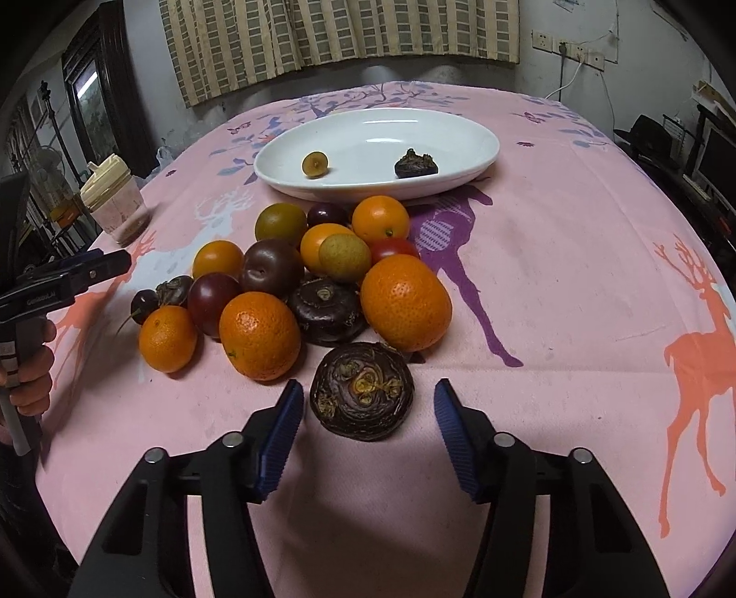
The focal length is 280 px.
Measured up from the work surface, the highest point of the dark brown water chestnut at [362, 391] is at 21 mm.
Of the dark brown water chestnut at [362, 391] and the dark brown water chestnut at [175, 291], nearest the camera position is the dark brown water chestnut at [362, 391].
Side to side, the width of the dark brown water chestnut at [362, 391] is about 41 mm.
